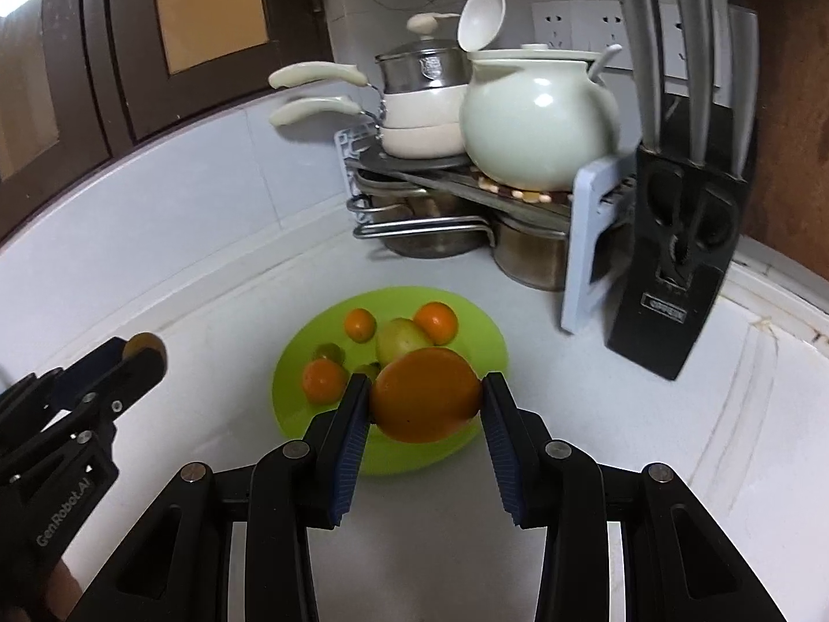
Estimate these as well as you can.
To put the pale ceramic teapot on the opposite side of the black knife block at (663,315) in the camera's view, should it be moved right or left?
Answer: Right.
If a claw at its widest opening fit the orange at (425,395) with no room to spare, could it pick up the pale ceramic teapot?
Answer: No.
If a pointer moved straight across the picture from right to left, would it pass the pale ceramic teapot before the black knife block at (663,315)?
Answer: No.
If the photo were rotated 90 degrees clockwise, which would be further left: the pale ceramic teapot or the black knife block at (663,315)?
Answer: The black knife block.
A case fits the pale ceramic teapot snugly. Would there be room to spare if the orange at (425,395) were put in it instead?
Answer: Yes.
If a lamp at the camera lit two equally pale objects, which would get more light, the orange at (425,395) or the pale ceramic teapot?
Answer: The orange.
